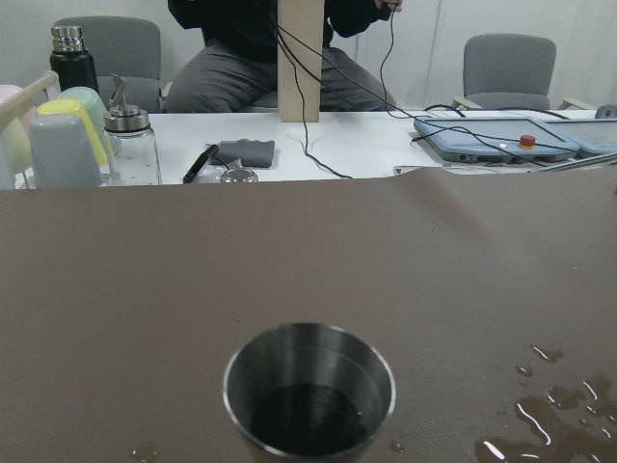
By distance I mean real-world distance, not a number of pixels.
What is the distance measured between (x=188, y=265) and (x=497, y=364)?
0.242m

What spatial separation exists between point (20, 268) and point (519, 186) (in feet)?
1.709

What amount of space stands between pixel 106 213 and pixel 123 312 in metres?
0.159

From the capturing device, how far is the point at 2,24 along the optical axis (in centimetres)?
193.4

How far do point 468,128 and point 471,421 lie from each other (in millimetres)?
858

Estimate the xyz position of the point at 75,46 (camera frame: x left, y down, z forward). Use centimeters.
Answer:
(39.4, -31.6, 75.4)

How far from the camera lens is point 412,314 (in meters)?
0.326

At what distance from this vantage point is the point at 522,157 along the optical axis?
34.52 inches

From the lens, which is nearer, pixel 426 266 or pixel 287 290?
pixel 287 290

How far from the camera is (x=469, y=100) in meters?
1.898

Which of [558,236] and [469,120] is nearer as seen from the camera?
[558,236]

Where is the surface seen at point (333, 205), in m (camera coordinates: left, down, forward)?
(-0.025, -0.030, 0.475)

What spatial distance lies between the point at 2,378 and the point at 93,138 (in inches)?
15.87

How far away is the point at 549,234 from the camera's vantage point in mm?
439

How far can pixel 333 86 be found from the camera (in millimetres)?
1299

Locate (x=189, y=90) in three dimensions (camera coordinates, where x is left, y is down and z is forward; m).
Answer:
(0.312, -0.375, 1.170)

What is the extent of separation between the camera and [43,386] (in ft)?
0.847

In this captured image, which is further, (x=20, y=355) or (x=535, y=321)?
(x=535, y=321)

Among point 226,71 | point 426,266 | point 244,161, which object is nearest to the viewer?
point 426,266

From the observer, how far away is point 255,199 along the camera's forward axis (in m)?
0.481

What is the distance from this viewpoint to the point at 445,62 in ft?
7.957

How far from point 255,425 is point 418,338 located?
195mm

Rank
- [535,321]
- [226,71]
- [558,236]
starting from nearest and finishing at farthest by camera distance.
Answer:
[535,321] → [558,236] → [226,71]
